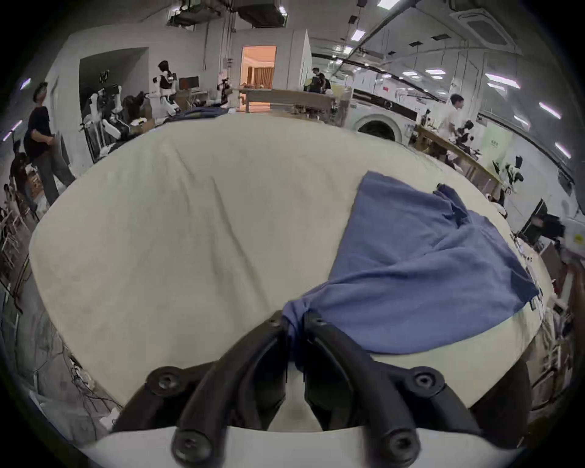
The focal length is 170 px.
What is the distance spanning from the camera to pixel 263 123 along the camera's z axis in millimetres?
622

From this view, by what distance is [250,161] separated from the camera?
1.052 feet

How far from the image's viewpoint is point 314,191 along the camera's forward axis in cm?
26.9

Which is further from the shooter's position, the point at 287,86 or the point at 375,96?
the point at 287,86

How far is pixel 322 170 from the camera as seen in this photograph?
1.081 ft

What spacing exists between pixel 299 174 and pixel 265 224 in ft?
0.48

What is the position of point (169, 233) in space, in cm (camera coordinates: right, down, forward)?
(-14.9, -0.1, 17.6)

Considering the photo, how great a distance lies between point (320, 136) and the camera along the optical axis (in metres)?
0.54

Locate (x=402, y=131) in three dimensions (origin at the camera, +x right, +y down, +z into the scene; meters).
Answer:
(0.899, -0.843, 1.074)

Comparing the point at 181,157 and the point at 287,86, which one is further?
the point at 287,86

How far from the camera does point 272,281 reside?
15.9cm

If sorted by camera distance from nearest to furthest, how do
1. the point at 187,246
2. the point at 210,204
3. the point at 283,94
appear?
the point at 187,246 → the point at 210,204 → the point at 283,94

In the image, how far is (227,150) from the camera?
35.2 cm

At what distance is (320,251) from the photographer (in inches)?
7.51

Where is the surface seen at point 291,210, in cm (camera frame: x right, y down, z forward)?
(-0.2, -3.3, 23.0)

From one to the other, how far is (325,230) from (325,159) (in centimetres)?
24.1

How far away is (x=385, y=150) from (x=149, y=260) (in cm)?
79.0

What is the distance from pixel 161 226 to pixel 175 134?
1.669 ft

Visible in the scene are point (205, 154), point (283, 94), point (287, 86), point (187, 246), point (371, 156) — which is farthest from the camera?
point (287, 86)

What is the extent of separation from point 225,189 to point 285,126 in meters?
0.51

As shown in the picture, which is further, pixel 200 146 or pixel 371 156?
pixel 371 156

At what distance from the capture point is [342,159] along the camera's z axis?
0.40 m

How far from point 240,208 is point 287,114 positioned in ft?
6.47
